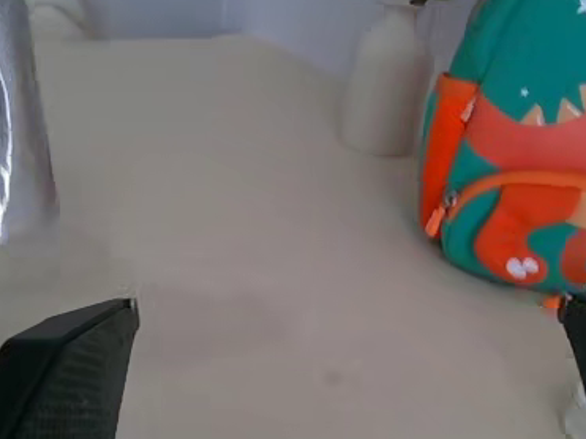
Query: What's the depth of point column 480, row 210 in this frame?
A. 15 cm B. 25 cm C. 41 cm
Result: C. 41 cm
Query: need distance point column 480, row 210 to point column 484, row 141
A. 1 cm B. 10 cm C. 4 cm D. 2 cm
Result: C. 4 cm
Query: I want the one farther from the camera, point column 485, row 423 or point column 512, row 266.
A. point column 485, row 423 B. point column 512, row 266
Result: B. point column 512, row 266
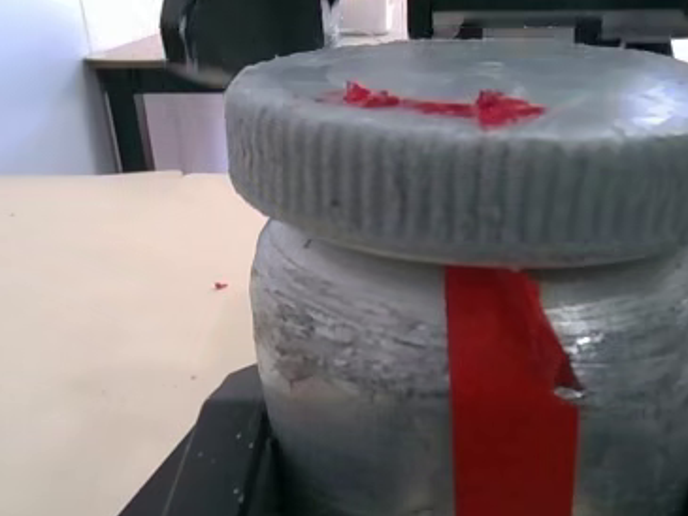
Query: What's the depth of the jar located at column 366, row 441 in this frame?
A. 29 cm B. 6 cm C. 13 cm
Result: B. 6 cm
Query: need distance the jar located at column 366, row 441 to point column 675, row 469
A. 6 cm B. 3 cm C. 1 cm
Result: B. 3 cm
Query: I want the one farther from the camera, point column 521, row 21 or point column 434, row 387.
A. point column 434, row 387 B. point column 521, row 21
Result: B. point column 521, row 21
